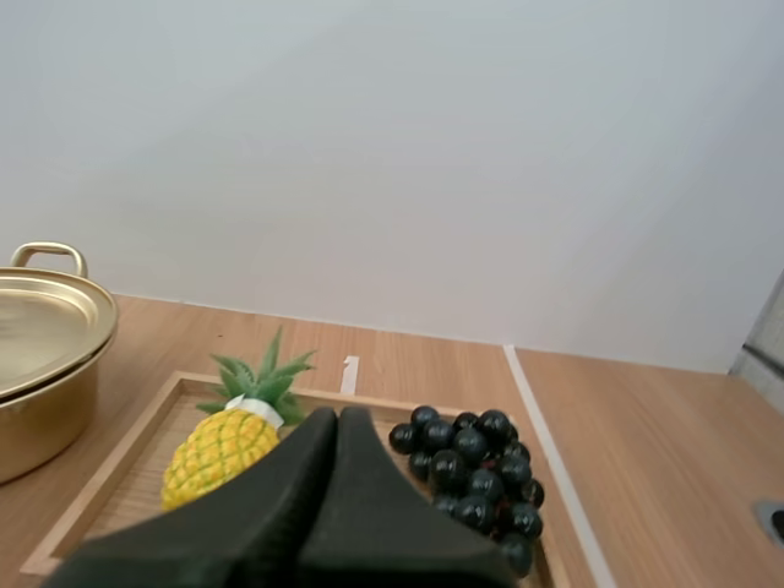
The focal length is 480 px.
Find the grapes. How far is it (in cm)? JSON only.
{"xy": [472, 472], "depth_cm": 26.7}
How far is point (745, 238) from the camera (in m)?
0.464
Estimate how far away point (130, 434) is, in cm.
29.1
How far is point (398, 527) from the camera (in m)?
0.059
